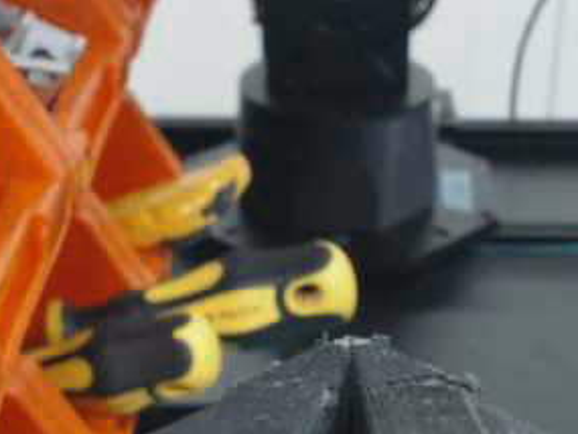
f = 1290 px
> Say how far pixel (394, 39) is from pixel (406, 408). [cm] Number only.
62.0
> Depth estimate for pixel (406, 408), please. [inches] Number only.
3.7
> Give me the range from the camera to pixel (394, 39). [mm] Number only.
703
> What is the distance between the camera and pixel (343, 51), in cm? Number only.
70.6
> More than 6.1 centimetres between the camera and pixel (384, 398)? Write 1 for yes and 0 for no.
1
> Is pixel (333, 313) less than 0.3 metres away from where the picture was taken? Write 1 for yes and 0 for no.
0
